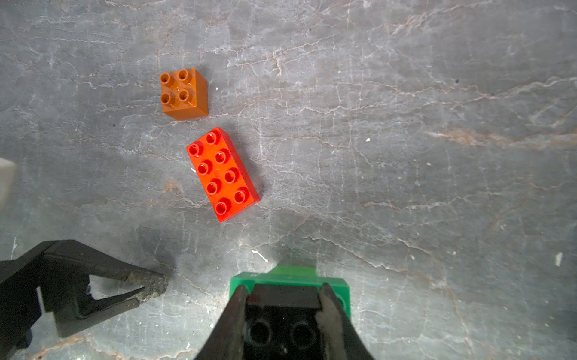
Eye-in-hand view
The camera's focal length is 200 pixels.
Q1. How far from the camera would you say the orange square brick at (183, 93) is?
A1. 0.166 metres.

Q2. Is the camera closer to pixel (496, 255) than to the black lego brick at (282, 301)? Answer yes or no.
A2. No.

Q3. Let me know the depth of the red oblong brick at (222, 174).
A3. 0.157 metres.

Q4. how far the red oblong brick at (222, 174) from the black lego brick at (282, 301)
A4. 0.100 metres.

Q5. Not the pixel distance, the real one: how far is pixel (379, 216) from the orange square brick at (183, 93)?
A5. 0.181 metres.

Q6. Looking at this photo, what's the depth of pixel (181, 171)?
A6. 0.183 metres.

